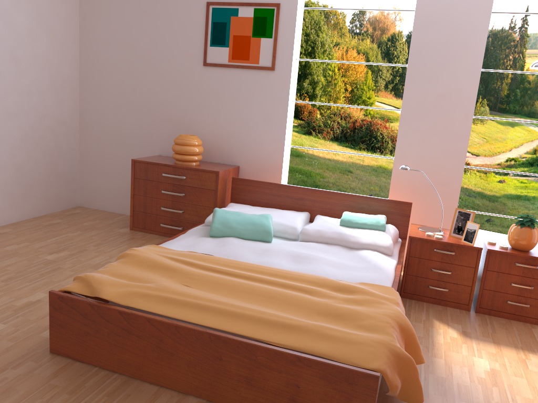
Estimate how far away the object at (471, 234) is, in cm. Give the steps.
Opposite edges: (473, 222), (467, 243)
Actual span ≈ 13.8 cm
Apparent span = sqrt((473 - 467)^2 + (243 - 222)^2) = 22 px
Focal length ≈ 470 px
Distance from the camera = focal length * actual span / apparent span = 470 * 13.8 / 22 = 294.8 cm
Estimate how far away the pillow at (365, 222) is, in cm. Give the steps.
Opposite edges: (341, 218), (385, 223)
Actual span ≈ 31.8 cm
Apparent span = sqrt((385 - 341)^2 + (223 - 218)^2) = 44 px
Distance from the camera = focal length * actual span / apparent span = 470 * 31.8 / 44 = 339.7 cm
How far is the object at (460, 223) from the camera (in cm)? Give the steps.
Opposite edges: (465, 209), (458, 238)
Actual span ≈ 19.0 cm
Apparent span = sqrt((465 - 458)^2 + (238 - 209)^2) = 30 px
Distance from the camera = focal length * actual span / apparent span = 470 * 19.0 / 30 = 297.7 cm
